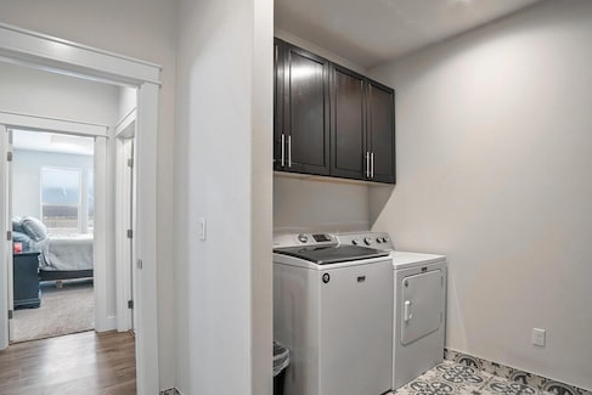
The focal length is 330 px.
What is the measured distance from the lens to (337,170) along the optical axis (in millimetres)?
2478

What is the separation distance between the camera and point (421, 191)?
9.32 feet

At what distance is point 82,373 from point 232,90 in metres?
2.35

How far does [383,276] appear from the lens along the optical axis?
6.86ft

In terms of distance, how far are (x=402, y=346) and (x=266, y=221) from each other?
1.43 meters

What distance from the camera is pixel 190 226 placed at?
1.86 metres

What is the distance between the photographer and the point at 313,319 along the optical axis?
1770 millimetres

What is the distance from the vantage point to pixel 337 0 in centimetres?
221

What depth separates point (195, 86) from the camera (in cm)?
185

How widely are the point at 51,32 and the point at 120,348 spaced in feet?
8.13

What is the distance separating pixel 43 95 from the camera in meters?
2.88

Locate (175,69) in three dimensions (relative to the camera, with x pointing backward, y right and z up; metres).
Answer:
(-2.11, -0.77, 0.81)

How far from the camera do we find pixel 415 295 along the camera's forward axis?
2.30 meters

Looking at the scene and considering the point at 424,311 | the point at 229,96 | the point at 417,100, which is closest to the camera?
the point at 229,96

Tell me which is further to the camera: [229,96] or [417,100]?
[417,100]

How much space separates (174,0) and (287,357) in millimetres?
2317

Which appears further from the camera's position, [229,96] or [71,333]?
[71,333]

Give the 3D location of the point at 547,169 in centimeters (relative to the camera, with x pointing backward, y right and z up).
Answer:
(-223, 162, 18)

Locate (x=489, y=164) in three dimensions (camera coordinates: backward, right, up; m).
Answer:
(-2.47, 1.39, 0.23)

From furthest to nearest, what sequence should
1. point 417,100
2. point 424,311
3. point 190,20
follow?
point 417,100 > point 424,311 > point 190,20

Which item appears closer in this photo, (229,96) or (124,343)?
(229,96)

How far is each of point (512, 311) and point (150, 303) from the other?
2.40m

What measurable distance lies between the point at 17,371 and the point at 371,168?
311cm
